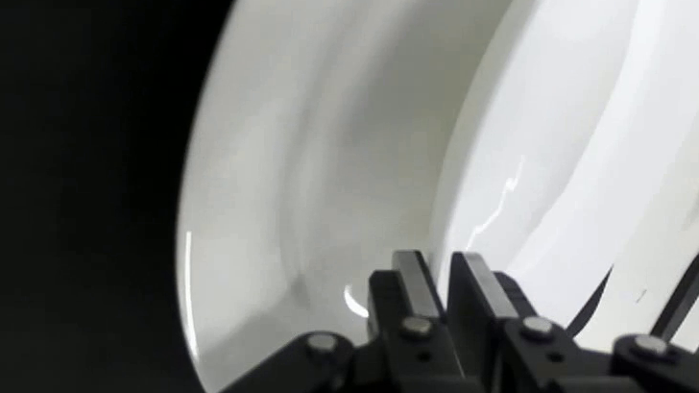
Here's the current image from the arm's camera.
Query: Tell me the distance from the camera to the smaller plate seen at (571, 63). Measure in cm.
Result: 24.1
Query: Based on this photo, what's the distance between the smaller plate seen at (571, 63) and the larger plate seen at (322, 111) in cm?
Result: 11.4
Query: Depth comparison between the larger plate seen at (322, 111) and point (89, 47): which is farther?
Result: larger plate seen at (322, 111)
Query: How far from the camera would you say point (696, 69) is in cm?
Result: 27.5
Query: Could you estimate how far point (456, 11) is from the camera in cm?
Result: 17.6
